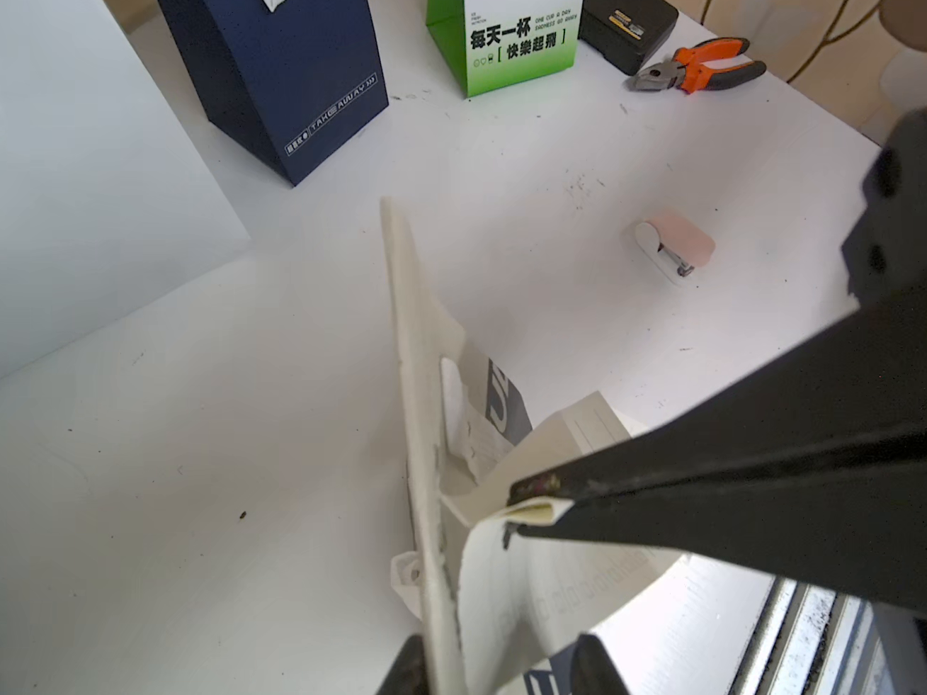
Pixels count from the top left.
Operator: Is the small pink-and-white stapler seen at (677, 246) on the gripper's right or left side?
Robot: Right, that's it.
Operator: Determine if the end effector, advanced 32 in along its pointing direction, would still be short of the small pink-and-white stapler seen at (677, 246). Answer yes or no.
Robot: No
